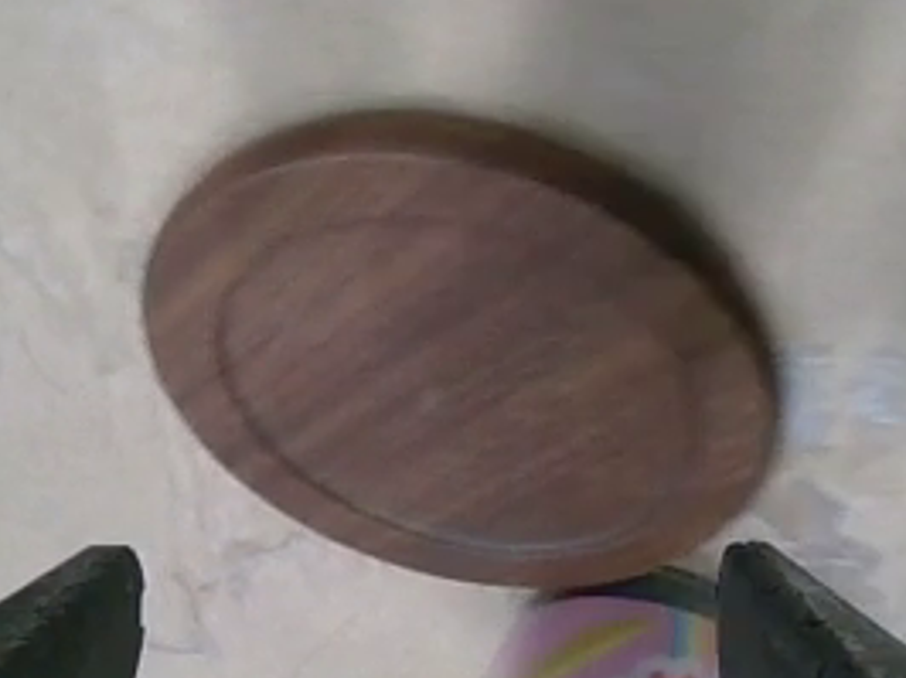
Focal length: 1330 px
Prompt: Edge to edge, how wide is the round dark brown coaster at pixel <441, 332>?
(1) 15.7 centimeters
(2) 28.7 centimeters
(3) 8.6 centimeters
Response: (3)

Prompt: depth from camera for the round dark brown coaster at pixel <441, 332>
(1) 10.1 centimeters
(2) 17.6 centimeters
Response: (2)

